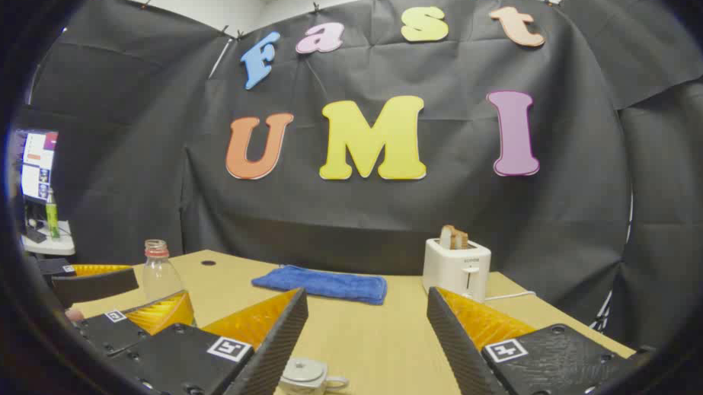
Where along the depth axis is pixel x=349, y=144, counting from the camera? Reply in plain English.
Pixel x=349, y=144 appears at a camera distance of 78.4 cm.
Find the distance between pixel x=322, y=132 and pixel x=349, y=144. Reply in plain English.
A straight line from pixel x=322, y=132 to pixel x=349, y=144 would be 12.0 cm long.
the depth at pixel x=472, y=34? Reply in plain English.
Pixel x=472, y=34 sits 64.3 cm from the camera.
